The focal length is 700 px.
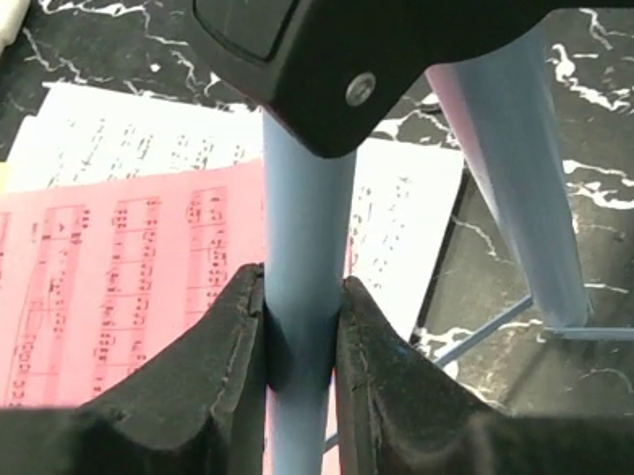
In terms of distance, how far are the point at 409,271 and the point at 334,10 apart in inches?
10.91

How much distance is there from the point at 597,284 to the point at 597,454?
1.034ft

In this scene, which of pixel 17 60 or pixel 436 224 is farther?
pixel 17 60

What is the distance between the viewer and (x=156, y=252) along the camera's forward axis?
406 mm

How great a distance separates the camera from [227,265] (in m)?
0.387

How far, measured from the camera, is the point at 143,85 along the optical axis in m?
0.456

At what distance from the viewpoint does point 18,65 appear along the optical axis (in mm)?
501

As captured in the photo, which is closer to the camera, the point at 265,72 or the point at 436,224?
the point at 265,72

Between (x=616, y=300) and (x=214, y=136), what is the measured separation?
9.40 inches

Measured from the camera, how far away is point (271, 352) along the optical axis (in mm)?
128

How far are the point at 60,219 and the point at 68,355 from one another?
88mm

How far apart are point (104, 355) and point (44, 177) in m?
0.134

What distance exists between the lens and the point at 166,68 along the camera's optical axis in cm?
45.5

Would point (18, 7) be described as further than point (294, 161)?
Yes

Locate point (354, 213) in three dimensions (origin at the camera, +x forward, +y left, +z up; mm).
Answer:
(369, -20, 13)

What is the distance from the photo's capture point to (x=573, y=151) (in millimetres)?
350

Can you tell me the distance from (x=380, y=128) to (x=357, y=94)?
0.304m

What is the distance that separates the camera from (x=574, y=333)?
31.8cm

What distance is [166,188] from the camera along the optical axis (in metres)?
0.419

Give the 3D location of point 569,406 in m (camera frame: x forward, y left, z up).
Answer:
(0.313, -0.112, -0.074)

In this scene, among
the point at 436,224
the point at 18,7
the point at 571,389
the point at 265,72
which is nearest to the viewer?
the point at 265,72

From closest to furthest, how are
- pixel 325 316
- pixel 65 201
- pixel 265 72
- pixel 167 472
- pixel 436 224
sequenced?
pixel 167 472 < pixel 265 72 < pixel 325 316 < pixel 436 224 < pixel 65 201

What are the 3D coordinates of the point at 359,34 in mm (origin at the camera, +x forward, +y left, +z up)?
(83, -5, 24)
